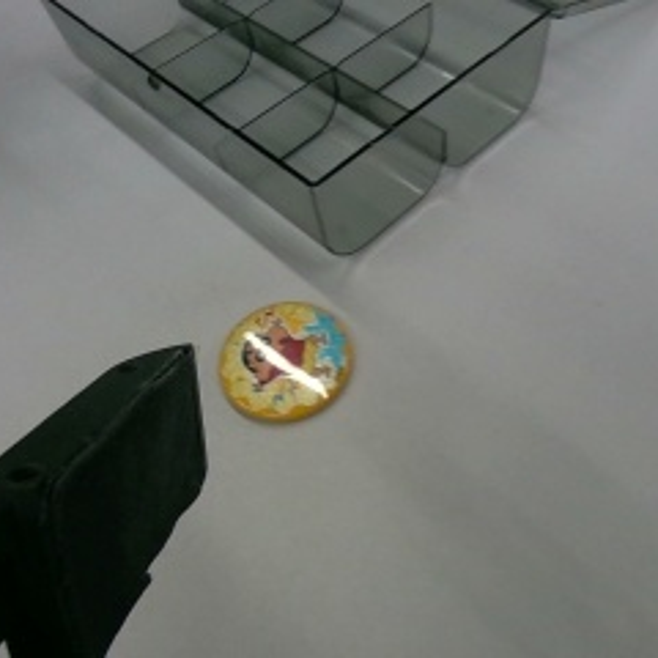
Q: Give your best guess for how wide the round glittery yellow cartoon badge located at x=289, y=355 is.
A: About 43 mm
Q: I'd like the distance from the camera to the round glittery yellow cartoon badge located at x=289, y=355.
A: About 195 mm
